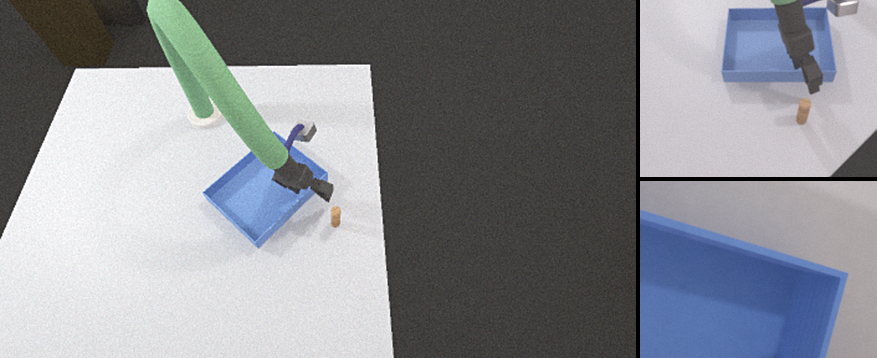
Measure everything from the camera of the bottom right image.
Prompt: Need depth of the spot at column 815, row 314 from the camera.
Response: 12.0 centimetres

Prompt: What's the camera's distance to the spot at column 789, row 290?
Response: 14.5 centimetres

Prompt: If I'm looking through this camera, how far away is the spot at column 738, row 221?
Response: 14.2 centimetres

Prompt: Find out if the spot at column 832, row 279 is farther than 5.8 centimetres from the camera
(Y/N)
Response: Y

